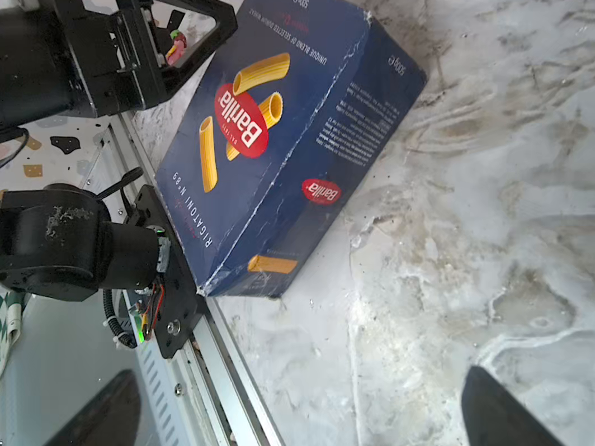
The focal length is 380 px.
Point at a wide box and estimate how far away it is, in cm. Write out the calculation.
Location: (311, 86)
Edge pixels: (200, 287), (354, 6)
Span in pixels = sqrt((354 - 200)**2 + (287 - 6)**2) = 320 px
Actual span ~ 19.1 cm
Depth = focal length * actual span / span in pixels = 380 * 19.1 / 320 = 22.7 cm
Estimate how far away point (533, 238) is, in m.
0.20
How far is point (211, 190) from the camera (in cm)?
27.9
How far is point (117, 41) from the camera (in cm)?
19.5
